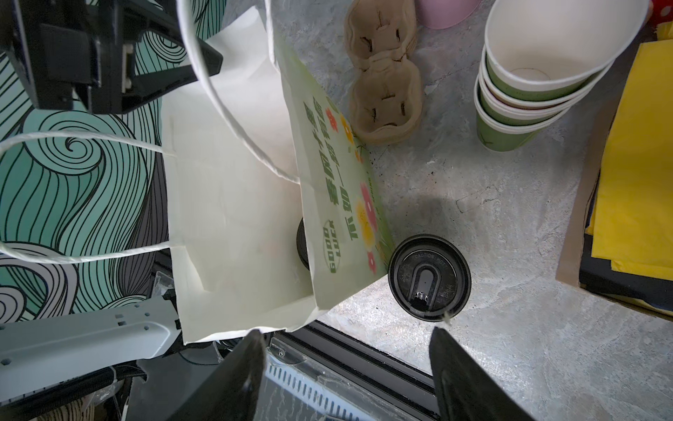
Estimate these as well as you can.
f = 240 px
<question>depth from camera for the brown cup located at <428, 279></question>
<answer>0.253 metres.</answer>
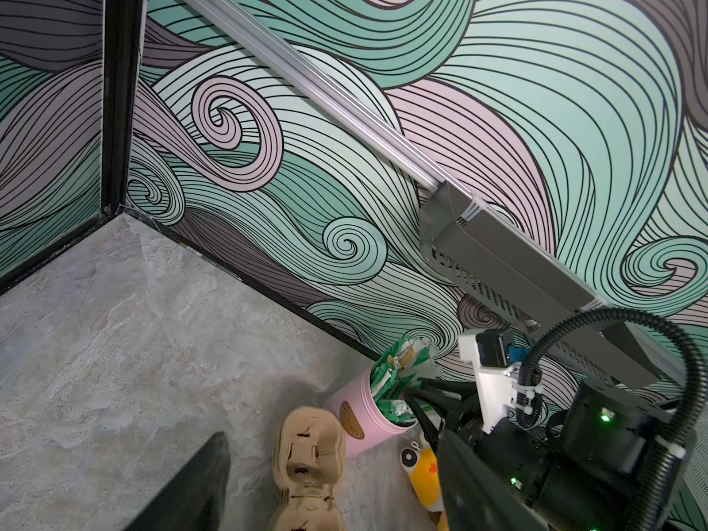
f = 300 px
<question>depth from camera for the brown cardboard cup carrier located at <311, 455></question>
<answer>0.457 metres.</answer>
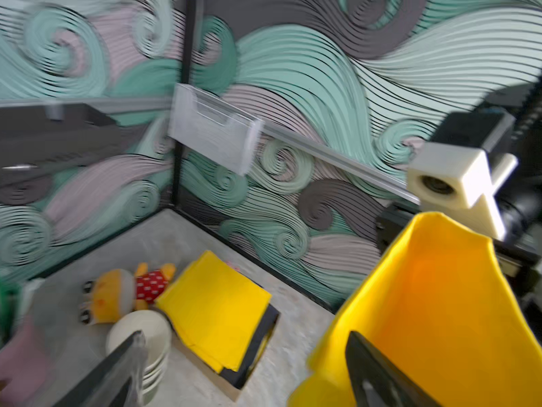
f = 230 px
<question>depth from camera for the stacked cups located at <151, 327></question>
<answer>0.349 metres.</answer>
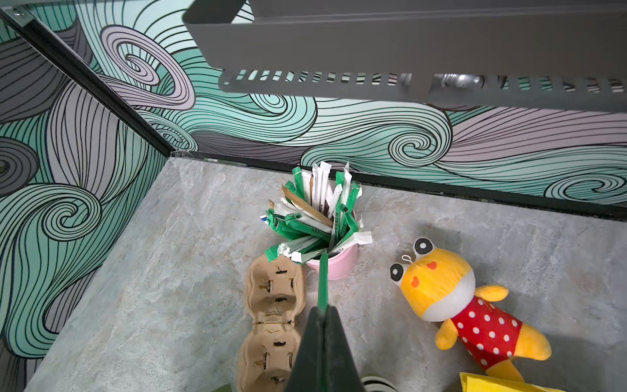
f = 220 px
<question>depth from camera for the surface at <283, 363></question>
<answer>0.373 metres.</answer>
